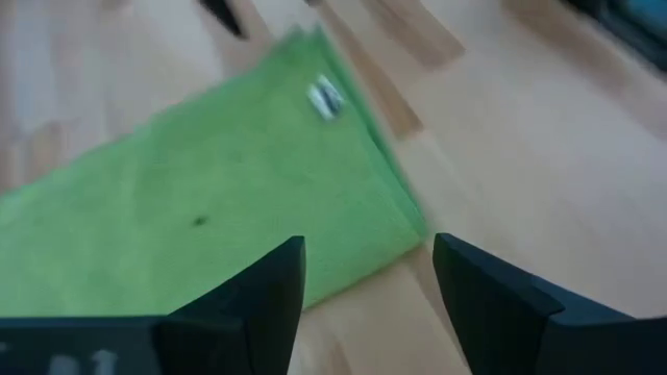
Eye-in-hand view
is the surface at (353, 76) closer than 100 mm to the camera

No

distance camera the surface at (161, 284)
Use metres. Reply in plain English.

The surface at (161, 284) is at a depth of 0.182 m.

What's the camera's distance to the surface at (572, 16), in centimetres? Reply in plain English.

The surface at (572, 16) lies at roughly 17.4 cm from the camera.

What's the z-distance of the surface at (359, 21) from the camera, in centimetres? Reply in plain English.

Measured from the camera, the surface at (359, 21) is 21.0 cm away.

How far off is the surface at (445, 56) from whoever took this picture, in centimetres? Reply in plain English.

The surface at (445, 56) has a depth from the camera of 18.6 cm.

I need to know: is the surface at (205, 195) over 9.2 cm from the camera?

Yes

